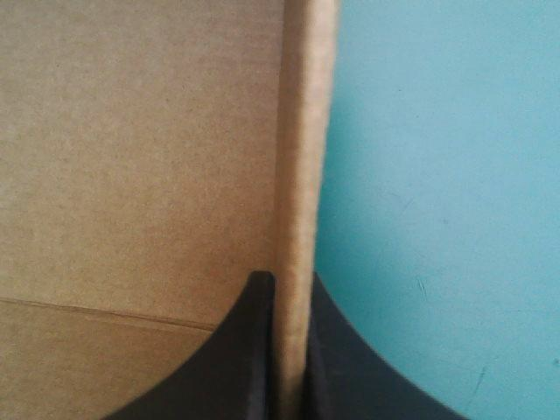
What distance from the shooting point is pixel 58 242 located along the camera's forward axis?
184 millimetres

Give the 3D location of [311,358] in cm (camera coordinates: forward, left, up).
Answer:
(8.0, -0.6, -3.1)

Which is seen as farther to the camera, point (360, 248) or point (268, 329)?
point (360, 248)

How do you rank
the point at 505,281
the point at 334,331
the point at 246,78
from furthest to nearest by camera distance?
the point at 505,281 > the point at 246,78 > the point at 334,331

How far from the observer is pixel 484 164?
0.790ft

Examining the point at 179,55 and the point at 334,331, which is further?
the point at 179,55

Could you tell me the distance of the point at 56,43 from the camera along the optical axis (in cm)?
17.3

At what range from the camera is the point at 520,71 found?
24.3 centimetres

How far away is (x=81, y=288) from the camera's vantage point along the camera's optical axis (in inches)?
7.26

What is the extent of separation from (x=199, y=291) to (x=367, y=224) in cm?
11.1

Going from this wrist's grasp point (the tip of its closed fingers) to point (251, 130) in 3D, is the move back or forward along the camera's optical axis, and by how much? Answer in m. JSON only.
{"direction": "forward", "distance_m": 0.044}

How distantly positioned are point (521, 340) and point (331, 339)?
19.2 cm

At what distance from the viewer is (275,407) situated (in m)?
0.09

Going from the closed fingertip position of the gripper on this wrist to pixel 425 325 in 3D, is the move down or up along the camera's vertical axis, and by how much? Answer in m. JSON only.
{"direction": "down", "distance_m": 0.042}

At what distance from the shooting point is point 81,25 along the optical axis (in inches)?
6.70

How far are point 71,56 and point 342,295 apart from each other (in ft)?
0.59

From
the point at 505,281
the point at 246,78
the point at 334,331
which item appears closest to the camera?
the point at 334,331

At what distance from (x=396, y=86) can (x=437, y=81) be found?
2.3cm

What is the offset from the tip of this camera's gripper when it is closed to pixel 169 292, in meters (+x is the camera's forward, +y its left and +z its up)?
(0.058, 0.047, -0.011)

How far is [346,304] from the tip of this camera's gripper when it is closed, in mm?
132

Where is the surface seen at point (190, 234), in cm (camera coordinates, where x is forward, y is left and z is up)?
(17.6, 3.6, -1.8)

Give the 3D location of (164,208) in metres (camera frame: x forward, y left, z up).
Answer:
(0.176, 0.046, -0.008)

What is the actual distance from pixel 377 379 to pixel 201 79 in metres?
0.13

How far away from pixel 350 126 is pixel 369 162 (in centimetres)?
2.4

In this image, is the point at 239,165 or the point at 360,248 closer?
the point at 239,165

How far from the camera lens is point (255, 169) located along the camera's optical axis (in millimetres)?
169

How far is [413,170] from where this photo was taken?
247 millimetres
